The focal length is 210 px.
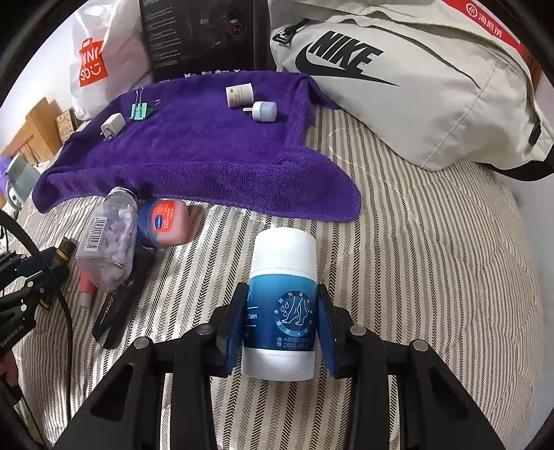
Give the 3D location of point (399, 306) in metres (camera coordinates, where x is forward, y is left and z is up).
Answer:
(0.121, -0.078, -0.048)

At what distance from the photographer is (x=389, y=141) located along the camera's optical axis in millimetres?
194

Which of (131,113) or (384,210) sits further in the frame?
(131,113)

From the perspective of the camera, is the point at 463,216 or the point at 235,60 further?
the point at 235,60

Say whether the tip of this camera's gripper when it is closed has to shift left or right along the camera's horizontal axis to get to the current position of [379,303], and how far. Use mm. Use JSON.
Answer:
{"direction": "right", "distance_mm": 62}

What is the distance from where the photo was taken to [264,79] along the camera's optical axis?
0.23 meters

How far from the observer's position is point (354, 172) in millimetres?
179

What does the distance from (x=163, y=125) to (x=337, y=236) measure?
9.69 inches

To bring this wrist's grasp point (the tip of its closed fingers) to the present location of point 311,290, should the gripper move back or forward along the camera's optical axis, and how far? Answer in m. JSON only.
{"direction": "back", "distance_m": 0.035}

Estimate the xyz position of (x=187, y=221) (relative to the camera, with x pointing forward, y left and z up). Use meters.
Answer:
(0.139, 0.066, 0.010)

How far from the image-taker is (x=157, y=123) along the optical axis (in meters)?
0.22

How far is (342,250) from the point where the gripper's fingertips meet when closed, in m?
0.05

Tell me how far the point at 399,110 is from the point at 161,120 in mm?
284

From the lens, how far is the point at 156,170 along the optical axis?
129 millimetres

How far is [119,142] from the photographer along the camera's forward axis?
20.5 cm

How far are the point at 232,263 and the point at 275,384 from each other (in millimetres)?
80

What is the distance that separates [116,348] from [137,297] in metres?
0.04

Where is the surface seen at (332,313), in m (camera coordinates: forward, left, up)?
(0.084, -0.022, -0.033)

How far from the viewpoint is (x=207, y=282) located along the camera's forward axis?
12.8 centimetres

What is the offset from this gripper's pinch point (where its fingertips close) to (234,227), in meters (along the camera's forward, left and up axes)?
(0.019, 0.034, 0.042)

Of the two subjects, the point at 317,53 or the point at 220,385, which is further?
the point at 317,53

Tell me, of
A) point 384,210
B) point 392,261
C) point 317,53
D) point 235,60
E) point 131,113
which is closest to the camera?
point 392,261

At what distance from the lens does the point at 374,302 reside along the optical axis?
0.405 ft

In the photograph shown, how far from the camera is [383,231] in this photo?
5.87 inches

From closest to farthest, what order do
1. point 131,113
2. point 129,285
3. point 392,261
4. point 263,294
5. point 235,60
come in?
point 263,294 → point 129,285 → point 392,261 → point 131,113 → point 235,60

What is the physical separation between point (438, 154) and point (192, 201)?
23.9cm

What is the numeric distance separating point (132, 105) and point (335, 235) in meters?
0.34
